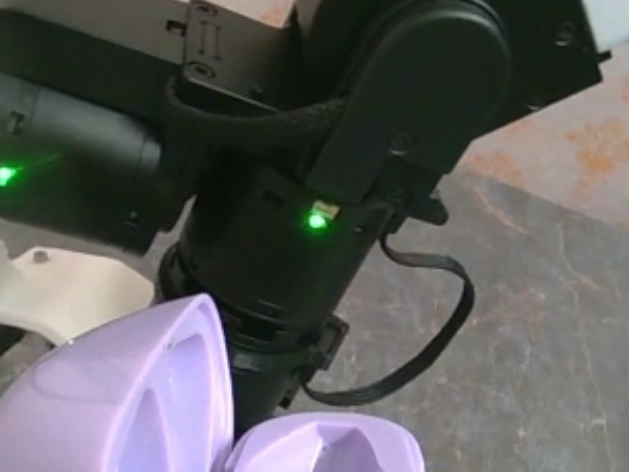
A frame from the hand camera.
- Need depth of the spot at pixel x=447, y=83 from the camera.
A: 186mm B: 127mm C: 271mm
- A: 186mm
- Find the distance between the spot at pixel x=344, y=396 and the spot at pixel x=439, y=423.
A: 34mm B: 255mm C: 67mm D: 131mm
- C: 67mm
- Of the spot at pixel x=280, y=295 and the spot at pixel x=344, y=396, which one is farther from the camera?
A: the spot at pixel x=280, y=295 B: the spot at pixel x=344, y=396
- B: the spot at pixel x=344, y=396
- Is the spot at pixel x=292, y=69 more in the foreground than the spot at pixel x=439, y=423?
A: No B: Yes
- B: Yes
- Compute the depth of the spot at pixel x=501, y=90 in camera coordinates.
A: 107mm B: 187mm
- B: 187mm
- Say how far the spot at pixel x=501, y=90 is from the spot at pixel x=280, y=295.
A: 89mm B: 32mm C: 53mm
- A: 89mm
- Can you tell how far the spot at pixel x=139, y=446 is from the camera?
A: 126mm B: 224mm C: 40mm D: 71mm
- D: 71mm
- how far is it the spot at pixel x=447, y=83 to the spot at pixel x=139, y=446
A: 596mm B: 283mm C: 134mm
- C: 134mm
